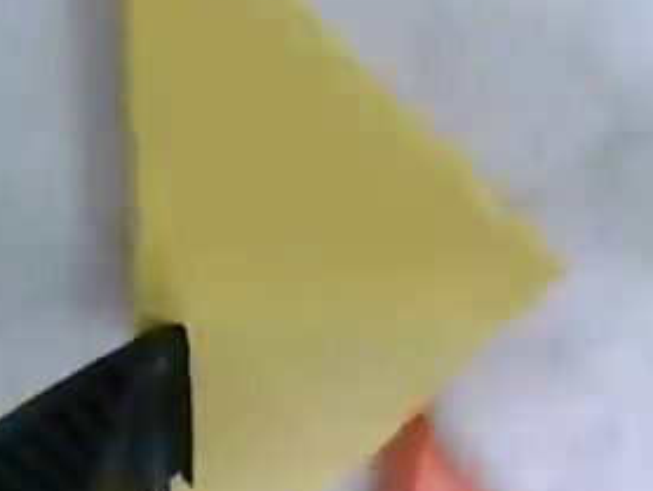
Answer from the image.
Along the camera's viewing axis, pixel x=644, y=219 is 5.1 inches out.
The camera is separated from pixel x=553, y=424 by 5.3 inches.
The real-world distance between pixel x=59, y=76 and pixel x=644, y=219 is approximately 2.8 inches.
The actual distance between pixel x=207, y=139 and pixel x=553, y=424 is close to 2.2 inches.
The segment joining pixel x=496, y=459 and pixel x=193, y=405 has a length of 1.5 inches.
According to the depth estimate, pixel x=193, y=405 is 5.0 inches from the camera.
